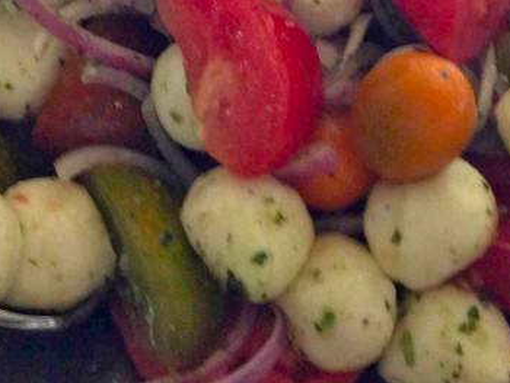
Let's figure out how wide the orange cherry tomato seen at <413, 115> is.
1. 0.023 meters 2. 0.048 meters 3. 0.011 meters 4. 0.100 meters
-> 1. 0.023 meters
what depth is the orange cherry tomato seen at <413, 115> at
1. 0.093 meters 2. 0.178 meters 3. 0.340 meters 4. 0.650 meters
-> 3. 0.340 meters
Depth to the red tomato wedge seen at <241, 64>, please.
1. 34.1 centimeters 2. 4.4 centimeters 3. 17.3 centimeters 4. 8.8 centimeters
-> 1. 34.1 centimeters
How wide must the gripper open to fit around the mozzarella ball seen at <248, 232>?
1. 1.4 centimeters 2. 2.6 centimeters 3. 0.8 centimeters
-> 2. 2.6 centimeters
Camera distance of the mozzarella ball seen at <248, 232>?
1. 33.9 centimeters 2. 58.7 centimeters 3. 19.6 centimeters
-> 1. 33.9 centimeters
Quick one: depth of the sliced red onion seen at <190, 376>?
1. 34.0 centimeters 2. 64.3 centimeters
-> 1. 34.0 centimeters
